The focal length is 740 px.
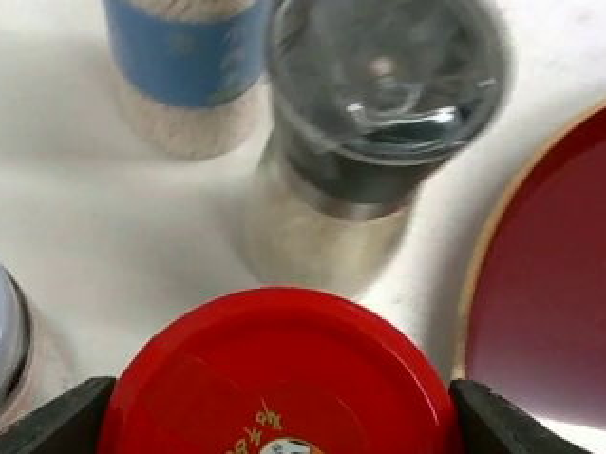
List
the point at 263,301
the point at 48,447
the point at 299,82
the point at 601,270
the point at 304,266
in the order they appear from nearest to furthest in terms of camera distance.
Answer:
the point at 48,447 < the point at 263,301 < the point at 299,82 < the point at 304,266 < the point at 601,270

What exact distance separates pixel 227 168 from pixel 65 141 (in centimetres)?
6.7

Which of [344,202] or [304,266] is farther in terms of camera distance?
[304,266]

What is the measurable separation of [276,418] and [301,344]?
0.01 metres

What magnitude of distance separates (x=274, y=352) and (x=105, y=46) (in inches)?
9.40

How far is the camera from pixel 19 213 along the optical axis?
0.30 m

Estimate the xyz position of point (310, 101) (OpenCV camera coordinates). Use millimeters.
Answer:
(2, -29, 181)

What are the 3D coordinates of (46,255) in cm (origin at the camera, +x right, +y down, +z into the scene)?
(-10.1, 1.1, 29.1)

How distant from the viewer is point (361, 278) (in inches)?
11.07

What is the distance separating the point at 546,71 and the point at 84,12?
0.692 feet

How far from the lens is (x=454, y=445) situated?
0.12m

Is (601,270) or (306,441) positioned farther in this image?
(601,270)

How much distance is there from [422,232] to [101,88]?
149mm

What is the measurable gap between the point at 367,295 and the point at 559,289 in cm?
8.2

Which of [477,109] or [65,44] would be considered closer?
[477,109]

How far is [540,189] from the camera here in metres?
0.33

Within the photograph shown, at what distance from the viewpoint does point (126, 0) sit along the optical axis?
0.23 m

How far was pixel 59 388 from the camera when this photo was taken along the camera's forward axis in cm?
24.2

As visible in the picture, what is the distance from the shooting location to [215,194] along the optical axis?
1.017 ft

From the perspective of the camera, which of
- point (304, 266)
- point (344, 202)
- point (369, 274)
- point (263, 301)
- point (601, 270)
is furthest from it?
point (601, 270)

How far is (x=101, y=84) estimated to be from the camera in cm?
32.3

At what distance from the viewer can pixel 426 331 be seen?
0.979ft

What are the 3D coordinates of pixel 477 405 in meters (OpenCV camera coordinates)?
(0.029, 0.030, 0.122)
